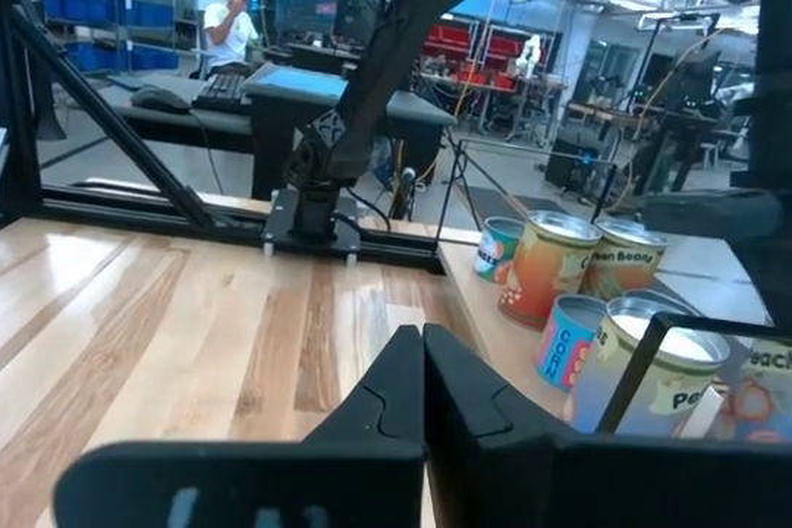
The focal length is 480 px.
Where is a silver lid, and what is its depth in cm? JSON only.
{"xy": [562, 225], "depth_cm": 43.9}
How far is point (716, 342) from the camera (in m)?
0.272
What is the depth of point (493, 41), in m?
3.925
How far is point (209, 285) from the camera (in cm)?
52.4
